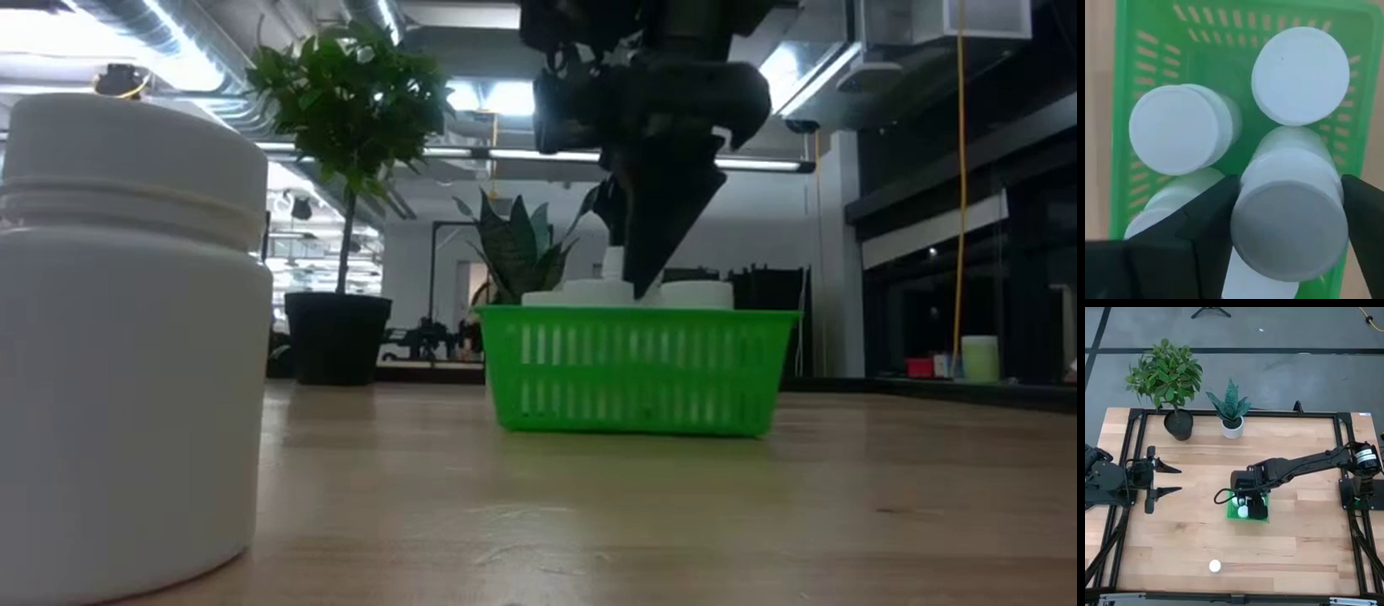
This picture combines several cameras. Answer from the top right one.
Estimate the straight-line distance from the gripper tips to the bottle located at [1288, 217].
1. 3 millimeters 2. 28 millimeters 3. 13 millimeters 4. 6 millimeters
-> 2. 28 millimeters
